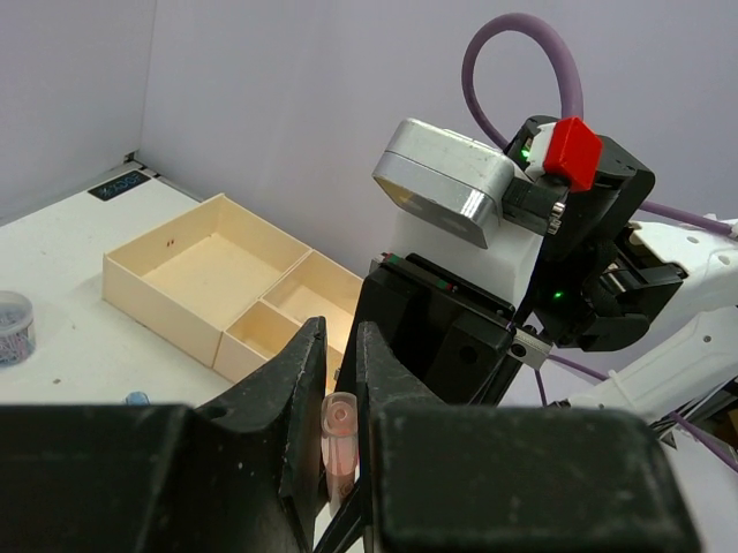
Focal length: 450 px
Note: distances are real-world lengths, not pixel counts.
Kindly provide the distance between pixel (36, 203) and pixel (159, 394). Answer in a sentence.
A string stretched from pixel (36, 203) to pixel (159, 394) would measure 0.37 metres.
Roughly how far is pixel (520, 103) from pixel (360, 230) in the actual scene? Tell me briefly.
Straight-line distance, pixel (520, 103) to pixel (360, 230): 0.32 metres.
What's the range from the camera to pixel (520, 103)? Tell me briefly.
Pixel (520, 103) appears at a camera distance of 0.61 metres.
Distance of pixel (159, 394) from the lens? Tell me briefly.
The depth of pixel (159, 394) is 0.49 metres.
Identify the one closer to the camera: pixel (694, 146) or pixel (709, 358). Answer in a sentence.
Of pixel (694, 146) and pixel (709, 358), the shallower in depth is pixel (709, 358).
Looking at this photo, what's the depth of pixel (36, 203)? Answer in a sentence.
From where the picture was taken, pixel (36, 203) is about 0.65 metres away.
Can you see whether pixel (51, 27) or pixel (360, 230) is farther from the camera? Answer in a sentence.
Of the pair pixel (51, 27) and pixel (360, 230), the one farther out is pixel (360, 230).
